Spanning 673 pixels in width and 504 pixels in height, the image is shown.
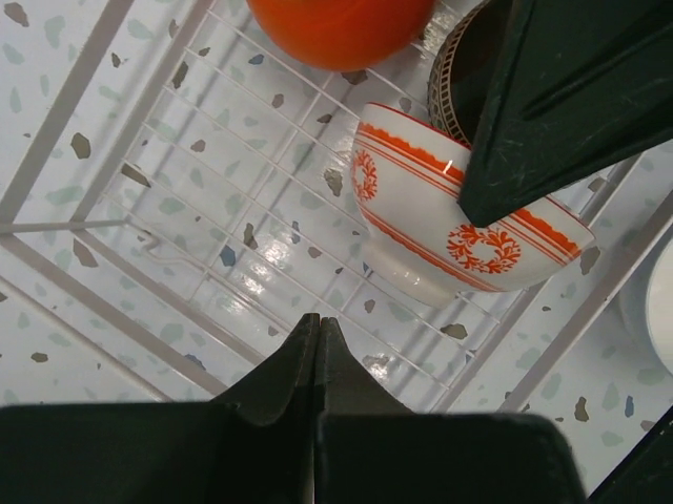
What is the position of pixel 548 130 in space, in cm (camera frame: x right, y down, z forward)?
(5.7, -3.5, 11.3)

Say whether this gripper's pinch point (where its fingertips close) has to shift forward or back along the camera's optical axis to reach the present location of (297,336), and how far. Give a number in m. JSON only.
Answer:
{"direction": "back", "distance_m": 0.029}

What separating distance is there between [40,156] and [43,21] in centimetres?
16.3

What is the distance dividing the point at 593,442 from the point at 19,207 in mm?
399

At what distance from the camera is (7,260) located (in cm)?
31.2

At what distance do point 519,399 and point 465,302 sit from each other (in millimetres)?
107

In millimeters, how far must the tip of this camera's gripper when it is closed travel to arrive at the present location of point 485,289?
66

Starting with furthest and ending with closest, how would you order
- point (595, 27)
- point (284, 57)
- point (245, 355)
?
1. point (245, 355)
2. point (284, 57)
3. point (595, 27)

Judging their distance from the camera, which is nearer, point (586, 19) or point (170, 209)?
point (586, 19)

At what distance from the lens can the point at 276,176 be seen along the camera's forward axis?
0.962 feet

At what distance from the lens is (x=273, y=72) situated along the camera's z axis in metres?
0.285

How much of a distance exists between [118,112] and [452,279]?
27.1 cm

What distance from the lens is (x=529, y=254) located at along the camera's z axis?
0.455 feet

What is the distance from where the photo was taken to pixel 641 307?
227 millimetres

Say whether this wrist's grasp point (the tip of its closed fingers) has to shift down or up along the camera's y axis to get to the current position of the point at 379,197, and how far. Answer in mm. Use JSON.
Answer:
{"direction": "up", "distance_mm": 46}

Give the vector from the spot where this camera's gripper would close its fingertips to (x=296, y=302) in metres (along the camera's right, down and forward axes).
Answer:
(-0.027, 0.011, 0.154)

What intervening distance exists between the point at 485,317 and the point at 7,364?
37.3 centimetres

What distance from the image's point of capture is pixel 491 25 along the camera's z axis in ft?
0.625

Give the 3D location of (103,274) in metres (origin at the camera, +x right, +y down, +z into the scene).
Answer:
(-0.182, 0.015, 0.309)

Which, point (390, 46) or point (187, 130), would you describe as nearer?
point (390, 46)

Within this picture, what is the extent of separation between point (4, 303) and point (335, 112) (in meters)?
0.296

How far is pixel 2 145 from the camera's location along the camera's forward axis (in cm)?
30.2

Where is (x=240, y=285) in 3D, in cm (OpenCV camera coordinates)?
(-7.6, 2.2, 30.4)

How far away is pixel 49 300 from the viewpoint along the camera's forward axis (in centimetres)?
31.4

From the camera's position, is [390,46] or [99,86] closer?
[390,46]

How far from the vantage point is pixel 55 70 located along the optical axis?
293mm

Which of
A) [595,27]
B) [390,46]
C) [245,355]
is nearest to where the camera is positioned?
[595,27]
